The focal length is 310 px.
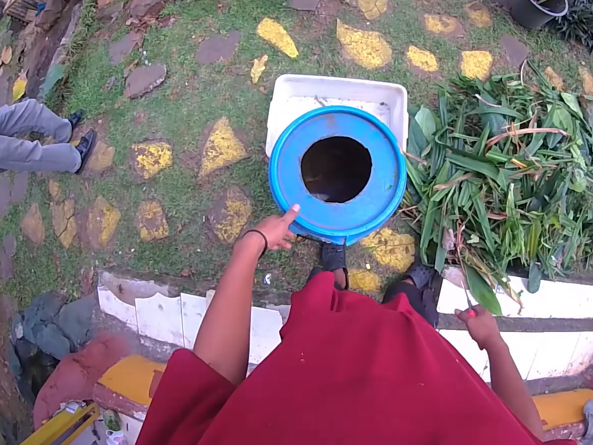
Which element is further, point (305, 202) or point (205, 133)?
point (205, 133)

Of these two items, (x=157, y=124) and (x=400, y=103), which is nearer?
(x=400, y=103)

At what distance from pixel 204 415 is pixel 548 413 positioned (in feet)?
5.367

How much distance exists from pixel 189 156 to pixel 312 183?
33.14 inches

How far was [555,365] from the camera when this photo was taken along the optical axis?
112.2cm

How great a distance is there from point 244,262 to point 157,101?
1.485 metres

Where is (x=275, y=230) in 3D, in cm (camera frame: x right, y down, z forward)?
(-4.1, 1.5, 60.3)

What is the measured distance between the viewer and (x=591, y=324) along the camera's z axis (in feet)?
3.540

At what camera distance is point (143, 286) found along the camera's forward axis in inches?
57.31

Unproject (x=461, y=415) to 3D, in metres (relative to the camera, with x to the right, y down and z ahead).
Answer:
(0.138, 0.173, 0.206)

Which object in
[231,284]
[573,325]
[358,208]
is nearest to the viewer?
[231,284]

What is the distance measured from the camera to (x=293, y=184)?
0.691 metres

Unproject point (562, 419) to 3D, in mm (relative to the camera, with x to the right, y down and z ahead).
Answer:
(1229, 970, 844)

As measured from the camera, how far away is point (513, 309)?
1240 millimetres

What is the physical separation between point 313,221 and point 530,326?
4.340ft

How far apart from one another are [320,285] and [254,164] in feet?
3.336

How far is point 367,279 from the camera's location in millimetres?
1473

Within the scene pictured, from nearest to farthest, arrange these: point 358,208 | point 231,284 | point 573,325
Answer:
point 231,284 → point 358,208 → point 573,325

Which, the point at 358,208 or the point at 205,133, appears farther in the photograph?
the point at 205,133

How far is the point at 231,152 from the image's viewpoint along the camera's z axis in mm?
1533

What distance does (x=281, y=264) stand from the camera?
1534 millimetres

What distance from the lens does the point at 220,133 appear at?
1532mm

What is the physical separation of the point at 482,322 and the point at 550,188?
0.960 m
